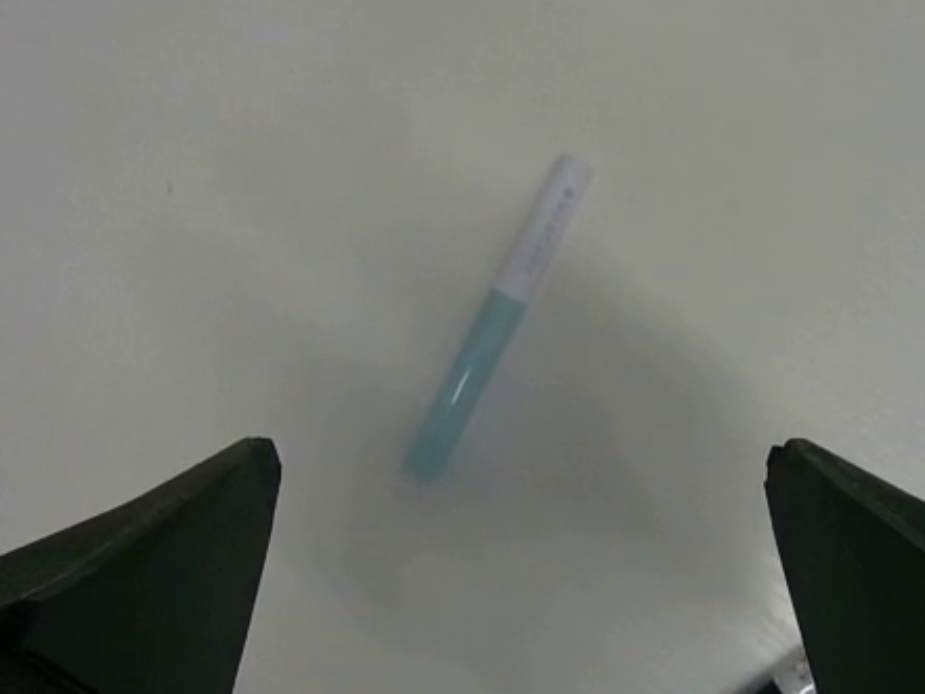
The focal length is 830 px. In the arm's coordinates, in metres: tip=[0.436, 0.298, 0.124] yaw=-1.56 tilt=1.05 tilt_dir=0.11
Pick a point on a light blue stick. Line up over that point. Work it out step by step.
Light blue stick: at (496, 319)
Where the gripper would land: (592, 475)
Offset right in the image ≈ -0.031 m
Offset up in the image ≈ 0.054 m
Image right, in the arm's axes = (cos(yaw), sin(yaw)) = (cos(-1.56), sin(-1.56)) = (0.011, -1.000)
Image up, in the arm's axes = (-sin(yaw), cos(yaw)) = (1.000, 0.011)
Move = offset right × image right + offset up × image up = -0.031 × (0.011, -1.000) + 0.054 × (1.000, 0.011) = (0.054, 0.032) m
Goal = tip + move = (0.436, 0.298) + (0.054, 0.032) = (0.490, 0.330) m
Length of the move = √(0.054² + 0.032²) = 0.063 m
Lined up before the move (within 0.02 m)? 0.063 ≥ 0.02, so no
